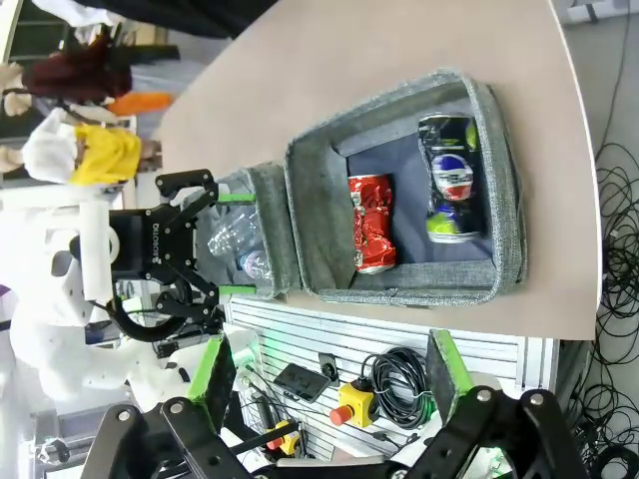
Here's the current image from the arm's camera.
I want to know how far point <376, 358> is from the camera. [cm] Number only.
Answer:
68.9
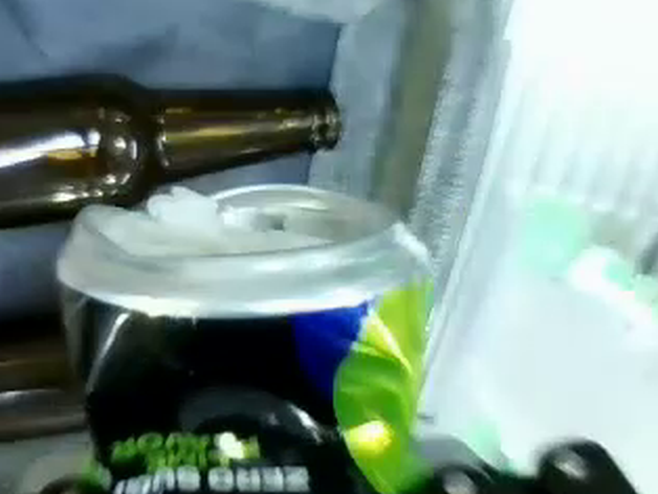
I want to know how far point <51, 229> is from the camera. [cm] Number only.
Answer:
30.1
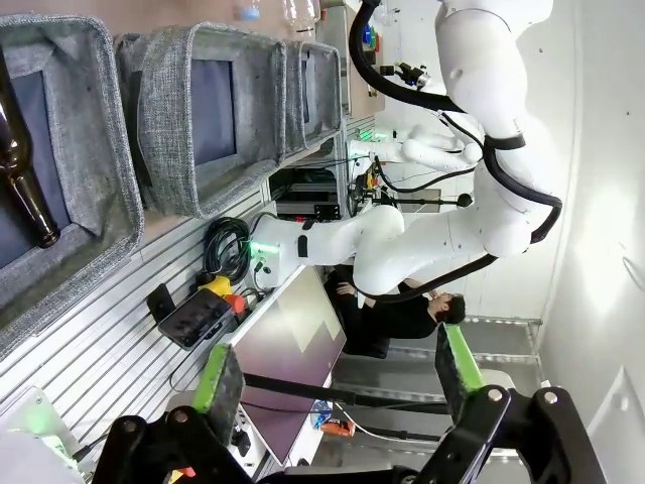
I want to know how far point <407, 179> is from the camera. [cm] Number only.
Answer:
299.8
